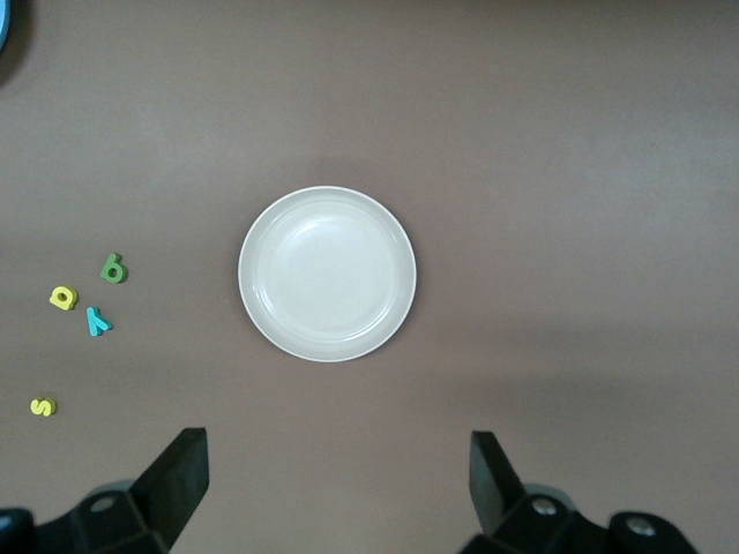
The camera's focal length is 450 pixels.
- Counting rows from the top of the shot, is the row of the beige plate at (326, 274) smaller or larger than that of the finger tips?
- Smaller.
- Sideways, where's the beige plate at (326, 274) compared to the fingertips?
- Left: 3.9 centimetres.
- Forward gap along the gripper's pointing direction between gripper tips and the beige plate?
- 36.2 centimetres.
